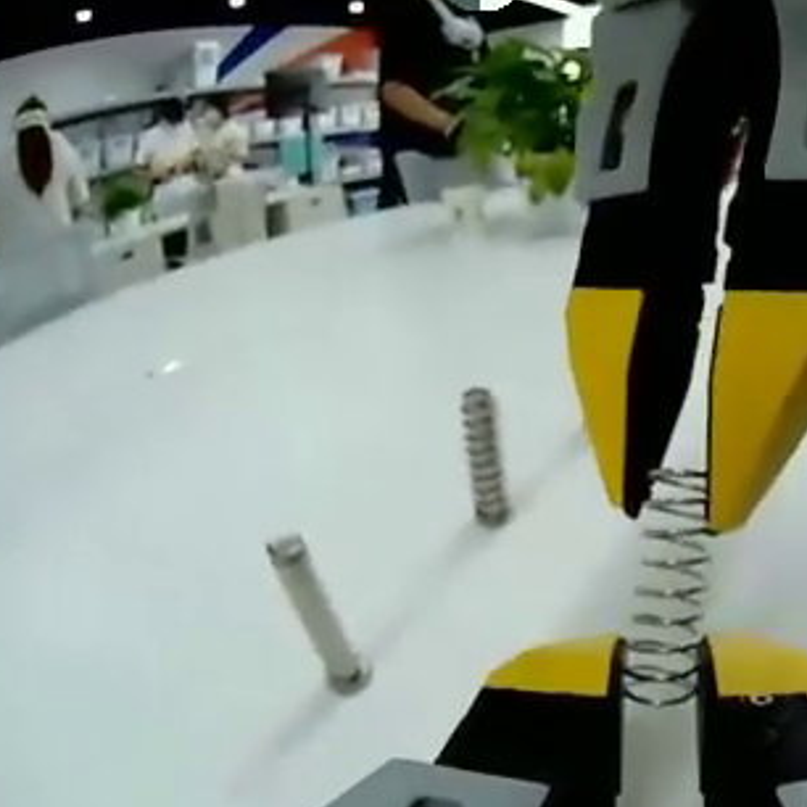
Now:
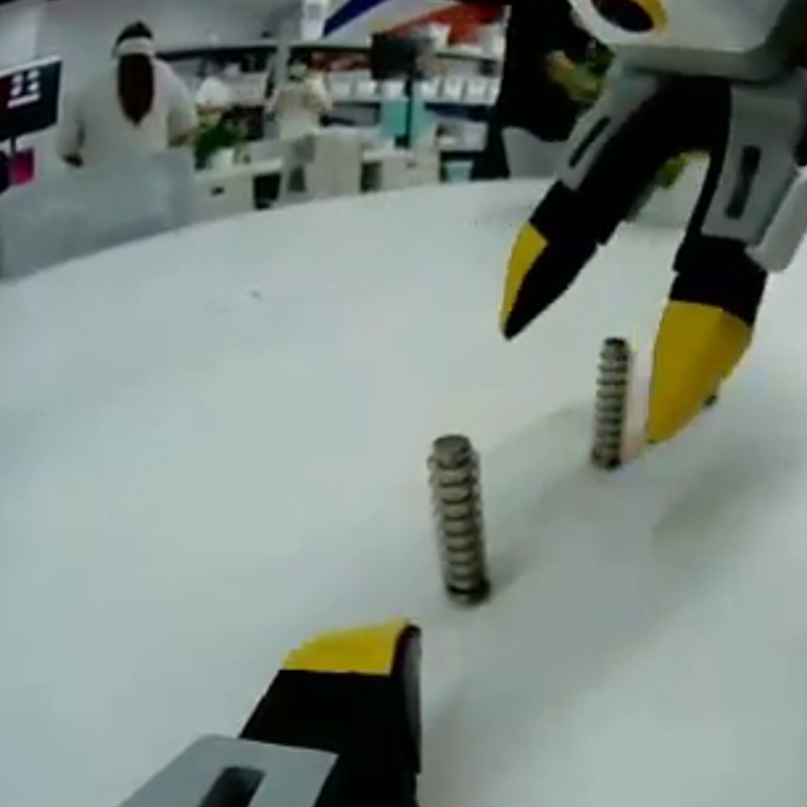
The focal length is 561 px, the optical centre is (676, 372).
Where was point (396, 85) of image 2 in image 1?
[294, 122]
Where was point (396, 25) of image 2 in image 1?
[288, 60]
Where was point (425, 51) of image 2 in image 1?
[319, 83]
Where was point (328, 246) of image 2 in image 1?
[225, 306]
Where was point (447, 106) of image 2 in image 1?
[346, 136]
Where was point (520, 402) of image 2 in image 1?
[407, 457]
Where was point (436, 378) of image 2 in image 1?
[324, 442]
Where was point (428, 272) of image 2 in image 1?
[320, 321]
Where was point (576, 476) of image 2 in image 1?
[463, 535]
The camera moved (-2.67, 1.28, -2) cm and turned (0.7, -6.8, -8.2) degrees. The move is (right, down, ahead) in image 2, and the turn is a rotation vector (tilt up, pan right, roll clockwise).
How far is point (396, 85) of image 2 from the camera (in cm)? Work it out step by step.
Match in image 1: (294, 122)
Lens distortion: too large to triangulate
Depth ≈ 325.1 cm
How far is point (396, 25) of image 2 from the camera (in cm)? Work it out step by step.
Match in image 1: (288, 60)
Lens distortion: too large to triangulate
Depth ≈ 361.6 cm
